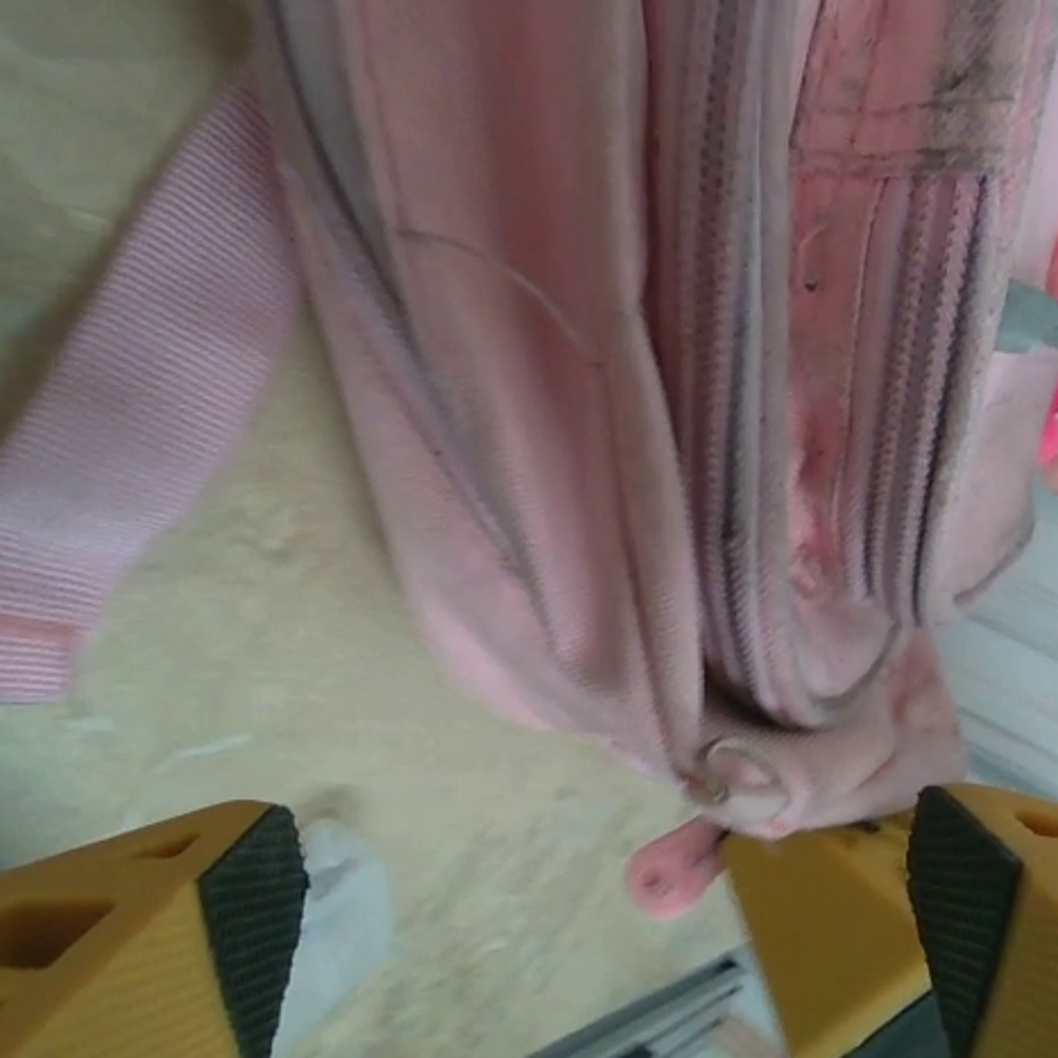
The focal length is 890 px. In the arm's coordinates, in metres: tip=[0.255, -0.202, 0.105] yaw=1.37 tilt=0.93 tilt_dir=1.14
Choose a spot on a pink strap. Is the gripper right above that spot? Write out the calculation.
Pink strap: at (123, 470)
Where the gripper would land: (144, 523)
Error right in the image: about 0.000 m
Error up in the image: about 0.010 m
Image right, in the arm's axes = (cos(yaw), sin(yaw)) = (cos(1.37), sin(1.37)) = (0.199, 0.980)
Image up, in the arm's axes = (-sin(yaw), cos(yaw)) = (-0.980, 0.199)
Move = error right * image right + error up * image up = 0.000 * (0.199, 0.980) + 0.010 * (-0.980, 0.199) = (-0.010, 0.002) m
New position = tip + move = (0.255, -0.202) + (-0.010, 0.002) = (0.245, -0.200) m
Distance to move = sqrt((-0.010)^2 + 0.002^2) = 0.010 m
Lined up (within 0.02 m)? 0.010 < 0.02, so yes
